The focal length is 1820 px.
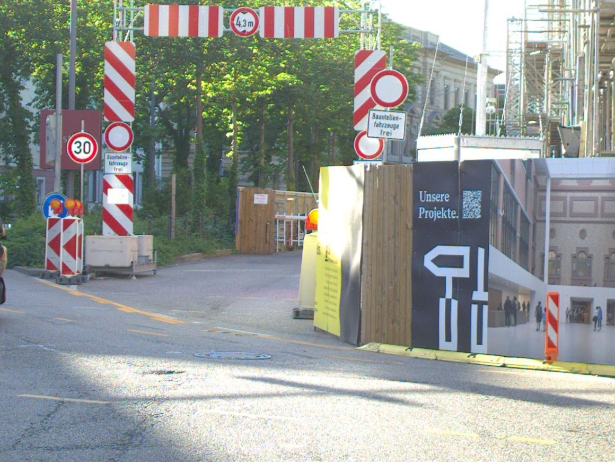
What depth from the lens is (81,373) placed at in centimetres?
1628

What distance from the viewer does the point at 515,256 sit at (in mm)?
18184

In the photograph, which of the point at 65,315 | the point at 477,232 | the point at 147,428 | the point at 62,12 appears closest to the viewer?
the point at 147,428

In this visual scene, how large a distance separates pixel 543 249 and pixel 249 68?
43.8m

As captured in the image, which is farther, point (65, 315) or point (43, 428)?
point (65, 315)

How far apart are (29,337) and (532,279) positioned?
5.60 m

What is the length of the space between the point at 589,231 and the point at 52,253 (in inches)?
881

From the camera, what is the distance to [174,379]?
15.9 meters

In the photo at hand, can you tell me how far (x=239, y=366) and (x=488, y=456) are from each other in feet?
19.7

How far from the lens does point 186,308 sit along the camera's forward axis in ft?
82.3

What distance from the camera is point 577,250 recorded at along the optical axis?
57.8 ft

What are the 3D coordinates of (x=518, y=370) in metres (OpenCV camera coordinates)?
(1.96, 1.29, 16.83)

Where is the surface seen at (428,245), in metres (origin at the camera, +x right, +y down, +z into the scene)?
(1.29, 0.15, 19.37)

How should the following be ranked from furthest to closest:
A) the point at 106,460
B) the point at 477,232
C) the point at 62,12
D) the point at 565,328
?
the point at 62,12, the point at 477,232, the point at 565,328, the point at 106,460

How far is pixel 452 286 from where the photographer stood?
19.0m

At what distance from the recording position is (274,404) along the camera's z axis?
13.9 metres

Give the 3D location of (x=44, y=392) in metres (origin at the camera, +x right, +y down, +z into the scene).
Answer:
(-2.16, 1.31, 14.96)

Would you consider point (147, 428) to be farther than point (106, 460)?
Yes

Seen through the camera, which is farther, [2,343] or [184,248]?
[184,248]

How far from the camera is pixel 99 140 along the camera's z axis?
116 feet

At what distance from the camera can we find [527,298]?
18025mm

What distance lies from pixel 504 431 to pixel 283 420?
1602mm

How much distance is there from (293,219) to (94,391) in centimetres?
4122
